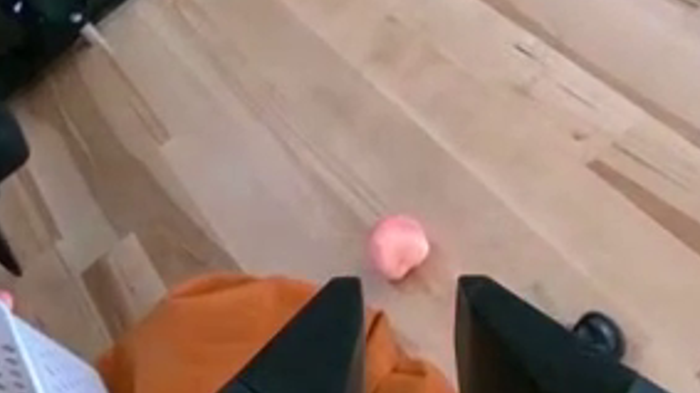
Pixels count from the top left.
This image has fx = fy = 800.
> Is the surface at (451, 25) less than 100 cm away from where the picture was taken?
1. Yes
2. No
1
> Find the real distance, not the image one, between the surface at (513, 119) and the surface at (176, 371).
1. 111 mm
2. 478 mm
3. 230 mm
3
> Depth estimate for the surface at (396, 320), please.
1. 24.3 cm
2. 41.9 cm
2
